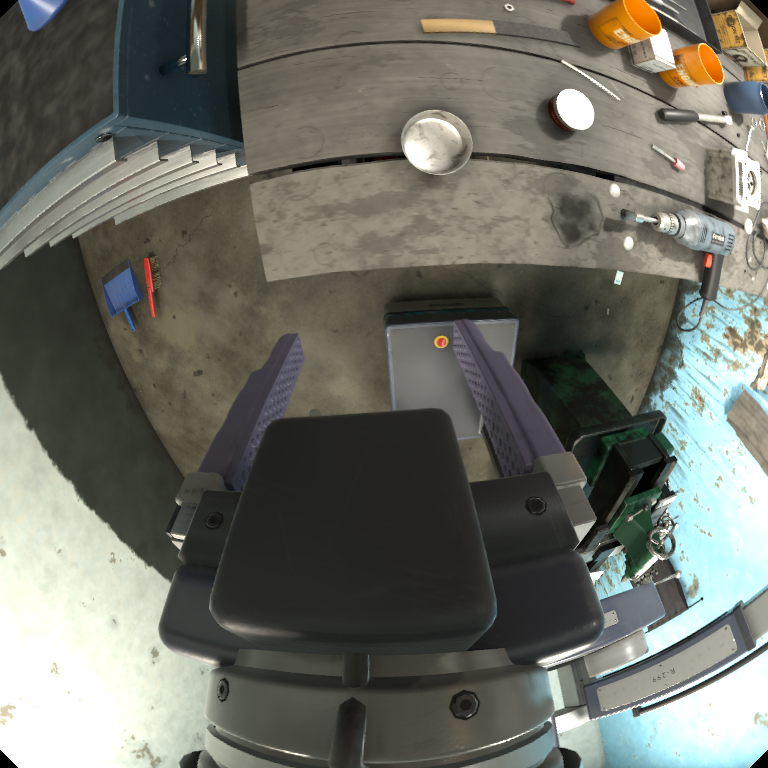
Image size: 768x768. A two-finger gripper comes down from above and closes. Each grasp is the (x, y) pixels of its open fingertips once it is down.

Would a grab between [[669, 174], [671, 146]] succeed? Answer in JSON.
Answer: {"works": true}

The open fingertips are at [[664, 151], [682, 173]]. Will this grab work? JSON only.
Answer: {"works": false, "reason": "slips"}

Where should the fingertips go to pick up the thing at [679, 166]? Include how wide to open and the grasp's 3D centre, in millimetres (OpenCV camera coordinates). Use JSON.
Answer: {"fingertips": [[667, 175], [670, 143]], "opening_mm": 63, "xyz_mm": [485, -382, 287]}

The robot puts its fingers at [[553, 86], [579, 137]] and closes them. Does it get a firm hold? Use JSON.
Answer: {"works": true}

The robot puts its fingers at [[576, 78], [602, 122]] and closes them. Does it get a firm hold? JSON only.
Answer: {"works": false, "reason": "misses"}

